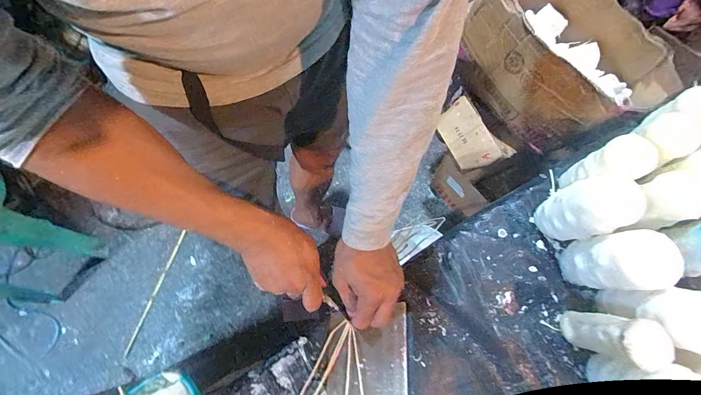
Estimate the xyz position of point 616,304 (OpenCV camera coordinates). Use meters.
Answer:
(0.314, 0.126, 0.383)

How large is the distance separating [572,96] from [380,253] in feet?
1.617

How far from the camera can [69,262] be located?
109.8 cm

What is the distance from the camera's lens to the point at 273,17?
273 millimetres

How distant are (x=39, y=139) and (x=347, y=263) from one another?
0.982 feet

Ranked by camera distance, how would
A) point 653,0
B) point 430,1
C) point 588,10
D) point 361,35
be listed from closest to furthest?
point 430,1 < point 361,35 < point 588,10 < point 653,0

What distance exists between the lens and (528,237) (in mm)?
450

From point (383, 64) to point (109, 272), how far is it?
4.070 feet

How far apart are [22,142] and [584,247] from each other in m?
0.552

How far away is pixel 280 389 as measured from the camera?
0.400m

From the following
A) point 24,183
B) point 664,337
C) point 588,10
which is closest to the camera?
point 664,337

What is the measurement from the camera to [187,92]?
14.97 inches

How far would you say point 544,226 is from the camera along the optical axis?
0.436 m

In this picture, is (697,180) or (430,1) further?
(697,180)

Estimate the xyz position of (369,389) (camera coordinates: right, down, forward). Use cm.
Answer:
(2.3, 23.3, 39.6)

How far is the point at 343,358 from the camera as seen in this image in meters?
0.409

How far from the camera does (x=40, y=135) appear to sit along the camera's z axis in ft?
0.849

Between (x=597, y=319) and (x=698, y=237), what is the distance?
14.0 cm

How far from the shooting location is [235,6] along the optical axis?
0.241 metres

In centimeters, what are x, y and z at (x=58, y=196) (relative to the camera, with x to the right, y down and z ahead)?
(-108.2, -0.2, 120.4)

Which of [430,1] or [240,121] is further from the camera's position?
[240,121]

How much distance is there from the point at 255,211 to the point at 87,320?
1.091m

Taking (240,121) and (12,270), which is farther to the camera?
(12,270)
